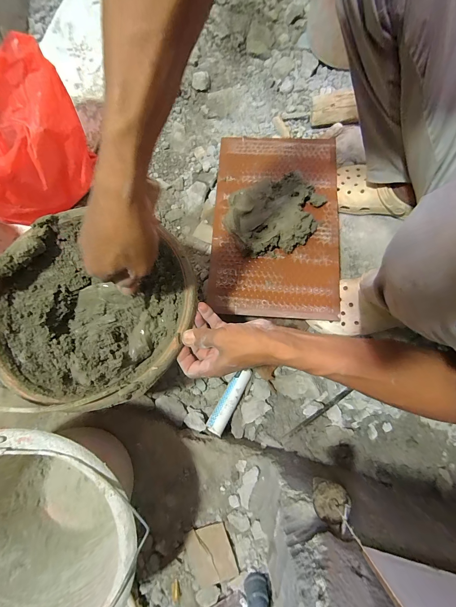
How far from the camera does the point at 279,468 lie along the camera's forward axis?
40.5 centimetres

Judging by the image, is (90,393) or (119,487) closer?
(119,487)

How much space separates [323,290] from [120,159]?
41.3 centimetres

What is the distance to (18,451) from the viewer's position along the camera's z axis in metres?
0.28

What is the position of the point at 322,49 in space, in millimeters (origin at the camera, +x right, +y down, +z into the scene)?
(231, -626, 654)

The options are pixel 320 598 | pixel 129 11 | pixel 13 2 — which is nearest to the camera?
pixel 129 11

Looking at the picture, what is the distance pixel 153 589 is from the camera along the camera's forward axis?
1.358 ft

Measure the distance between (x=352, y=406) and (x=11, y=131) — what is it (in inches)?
33.10

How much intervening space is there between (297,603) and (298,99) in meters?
0.90

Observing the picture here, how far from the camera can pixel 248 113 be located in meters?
0.67

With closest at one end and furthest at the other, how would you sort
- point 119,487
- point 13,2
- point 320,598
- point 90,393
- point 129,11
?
point 129,11, point 320,598, point 119,487, point 90,393, point 13,2

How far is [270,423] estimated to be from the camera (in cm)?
50.0

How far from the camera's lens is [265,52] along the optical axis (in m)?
0.69

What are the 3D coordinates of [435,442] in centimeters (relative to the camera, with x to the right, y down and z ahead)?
(38.4, 25.8, 49.4)

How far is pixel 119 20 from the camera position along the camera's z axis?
0.17 metres

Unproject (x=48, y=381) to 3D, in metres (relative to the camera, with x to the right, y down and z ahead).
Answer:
(-0.243, 0.106, 0.362)

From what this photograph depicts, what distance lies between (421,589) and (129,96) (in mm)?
413

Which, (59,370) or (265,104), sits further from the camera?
(265,104)

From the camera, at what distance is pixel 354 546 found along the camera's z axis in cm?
25.5

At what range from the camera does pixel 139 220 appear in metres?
0.23

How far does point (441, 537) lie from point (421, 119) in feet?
1.70

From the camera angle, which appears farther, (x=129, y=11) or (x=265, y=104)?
(x=265, y=104)

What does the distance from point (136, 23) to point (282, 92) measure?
65.3 cm
